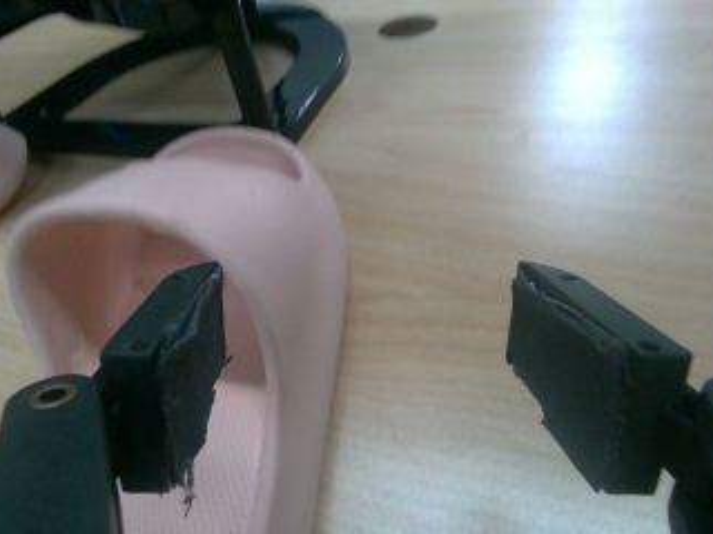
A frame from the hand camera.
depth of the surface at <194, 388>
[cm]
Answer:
Approximately 8.0 centimetres.
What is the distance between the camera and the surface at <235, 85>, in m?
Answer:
I'd say 0.259 metres.
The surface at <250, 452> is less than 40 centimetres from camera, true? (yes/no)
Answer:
yes
